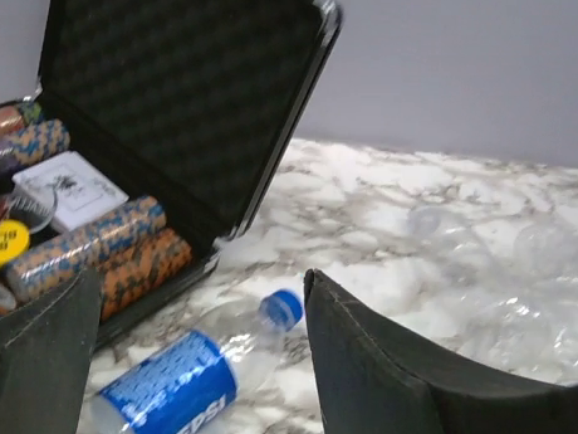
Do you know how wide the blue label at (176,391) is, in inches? Approximately 2.8 inches.
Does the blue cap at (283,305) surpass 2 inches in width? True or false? False.
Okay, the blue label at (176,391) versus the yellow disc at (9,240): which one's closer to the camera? The blue label.
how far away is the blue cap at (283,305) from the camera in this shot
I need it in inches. Approximately 15.1 inches.
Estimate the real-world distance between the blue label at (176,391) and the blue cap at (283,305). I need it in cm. Approximately 12.2 centimeters.
